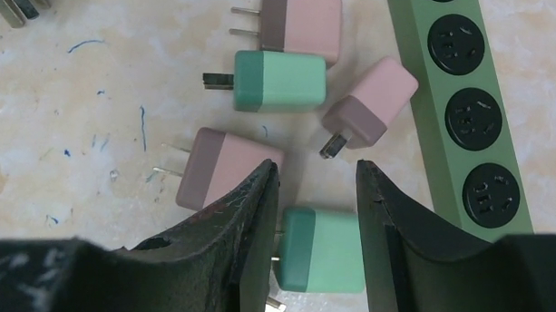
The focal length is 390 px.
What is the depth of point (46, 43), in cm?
20.7
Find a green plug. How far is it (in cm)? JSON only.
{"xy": [278, 82], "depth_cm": 19.1}
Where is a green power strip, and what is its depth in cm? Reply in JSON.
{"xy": [453, 65], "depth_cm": 22.8}
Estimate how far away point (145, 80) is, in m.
0.22
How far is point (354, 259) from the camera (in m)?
0.20
